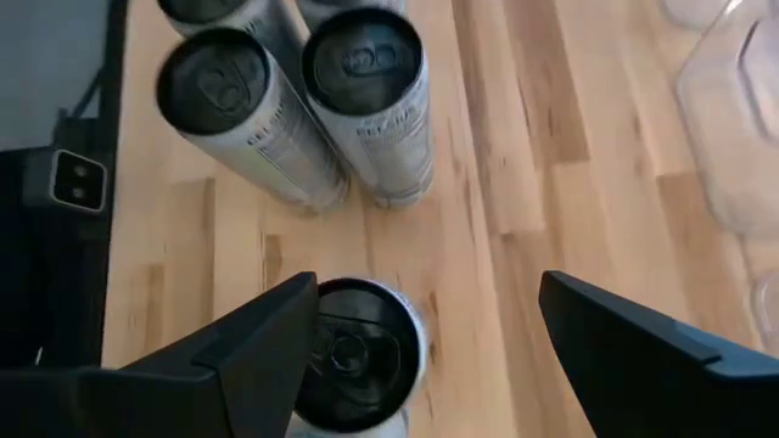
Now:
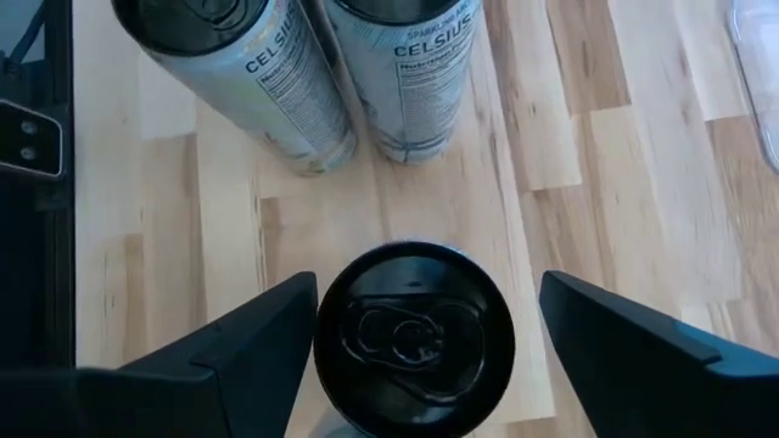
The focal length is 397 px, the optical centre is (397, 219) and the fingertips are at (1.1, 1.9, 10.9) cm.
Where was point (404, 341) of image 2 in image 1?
[339, 352]
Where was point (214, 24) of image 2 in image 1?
[225, 112]
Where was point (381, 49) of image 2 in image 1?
[347, 131]
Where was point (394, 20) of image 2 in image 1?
[355, 112]
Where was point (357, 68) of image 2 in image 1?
[335, 140]
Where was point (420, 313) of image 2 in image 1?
[358, 329]
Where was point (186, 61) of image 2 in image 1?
[204, 138]
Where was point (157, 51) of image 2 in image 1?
[184, 131]
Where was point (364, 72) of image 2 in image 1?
[340, 143]
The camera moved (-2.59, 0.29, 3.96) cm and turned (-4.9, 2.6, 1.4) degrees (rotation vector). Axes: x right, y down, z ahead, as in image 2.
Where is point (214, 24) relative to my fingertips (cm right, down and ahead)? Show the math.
Match in image 1: (225, 112)
Lens distortion: small
Corrected for the turn = (225, 112) rotated by (4.9, -2.6, -1.4) degrees = (195, 77)
Parallax in y = 77 - 24 = 53 px
Pixels from centre = 77 - 219 = -142 px
Depth = (focal length * move down - pixels from centre * move ahead) / parallax = (397 * 0.29 - (-142) * 3.96) / 53 = (115.13 - (-562.32)) / 53 = 677.45 / 53 = 12.8 cm
Right of the camera: about -6.0 cm
Down from the camera: about -6.4 cm
From the fingertips = (right, down, depth) - fingertips = (-6.0, -6.4, 12.8) - (1.1, 1.9, 10.9) = (-7.1, -8.3, 1.9) cm
Would closing now pinch that exact spot? no
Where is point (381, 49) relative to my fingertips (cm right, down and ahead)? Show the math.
Match in image 1: (347, 131)
Lens distortion: small
Corrected for the turn = (347, 131) rotated by (4.9, -2.6, -1.4) degrees = (325, 95)
Parallax in x = 325 - 381 = -56 px
Pixels from centre = 325 - 397 = -72 px
Depth = (focal length * move right - pixels from centre * move ahead) / parallax = (397 * (-2.59) - (-72) * 3.96) / (-56) = (-1028.23 - (-285.12)) / (-56) = -743.11 / (-56) = 13.3 cm
Right of the camera = (x - centre x) * depth / focal length = (381 - 397) * 13.3 / 397 = -0.5 cm
Down from the camera = (y - centre y) * depth / focal length = (49 - 219) * 13.3 / 397 = -5.7 cm
From the fingertips = (right, down, depth) - fingertips = (-0.5, -5.7, 13.3) - (1.1, 1.9, 10.9) = (-1.6, -7.6, 2.4) cm
Would closing now pinch that exact spot? no
